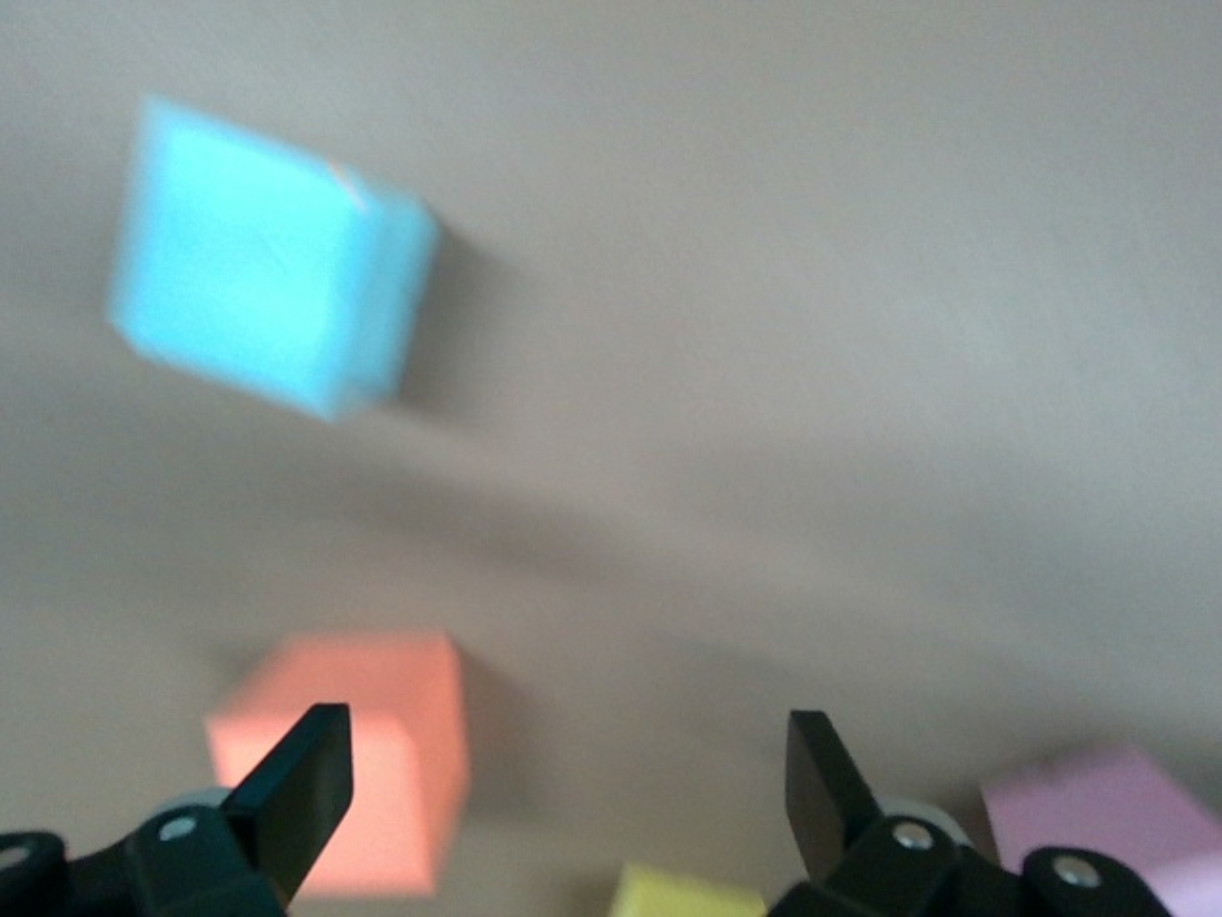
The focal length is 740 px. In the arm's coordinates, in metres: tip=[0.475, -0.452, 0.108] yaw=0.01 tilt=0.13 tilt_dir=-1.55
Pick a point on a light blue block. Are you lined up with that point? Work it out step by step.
Light blue block: pixel (273, 272)
Going straight down, the gripper lands at: (588, 567)
Offset right in the image: about -0.078 m
Offset up in the image: about 0.106 m
Image right, in the arm's axes = (cos(yaw), sin(yaw)) = (cos(0.01), sin(0.01)) = (1.000, 0.010)
Image up, in the arm's axes = (-sin(yaw), cos(yaw)) = (-0.010, 1.000)
Move = offset right * image right + offset up * image up = -0.078 * (1.000, 0.010) + 0.106 * (-0.010, 1.000) = (-0.079, 0.105) m
Target = tip + move = (0.475, -0.452) + (-0.079, 0.105) = (0.396, -0.347) m
Length of the move = sqrt((-0.079)^2 + 0.105^2) = 0.131 m
Lined up (within 0.02 m)? 0.131 >= 0.02, so no
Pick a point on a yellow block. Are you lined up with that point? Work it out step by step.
Yellow block: pixel (684, 889)
Going straight down, the gripper lands at: (588, 567)
Offset right in the image: about 0.036 m
Offset up in the image: about -0.144 m
Image right, in the arm's axes = (cos(yaw), sin(yaw)) = (cos(0.01), sin(0.01)) = (1.000, 0.010)
Image up, in the arm's axes = (-sin(yaw), cos(yaw)) = (-0.010, 1.000)
Move = offset right * image right + offset up * image up = 0.036 * (1.000, 0.010) + (-0.144) * (-0.010, 1.000) = (0.037, -0.144) m
Target = tip + move = (0.475, -0.452) + (0.037, -0.144) = (0.512, -0.596) m
Length of the move = sqrt(0.037^2 + (-0.144)^2) = 0.149 m
Lined up (within 0.02 m)? 0.149 >= 0.02, so no
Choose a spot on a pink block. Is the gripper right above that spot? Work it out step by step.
Pink block: pixel (401, 686)
Going straight down, the gripper lands at: (588, 567)
Offset right in the image: about -0.062 m
Offset up in the image: about -0.028 m
Image right, in the arm's axes = (cos(yaw), sin(yaw)) = (cos(0.01), sin(0.01)) = (1.000, 0.010)
Image up, in the arm's axes = (-sin(yaw), cos(yaw)) = (-0.010, 1.000)
Move = offset right * image right + offset up * image up = -0.062 * (1.000, 0.010) + (-0.028) * (-0.010, 1.000) = (-0.062, -0.029) m
Target = tip + move = (0.475, -0.452) + (-0.062, -0.029) = (0.413, -0.481) m
Length of the move = sqrt((-0.062)^2 + (-0.029)^2) = 0.068 m
Lined up (within 0.02 m)? 0.068 >= 0.02, so no
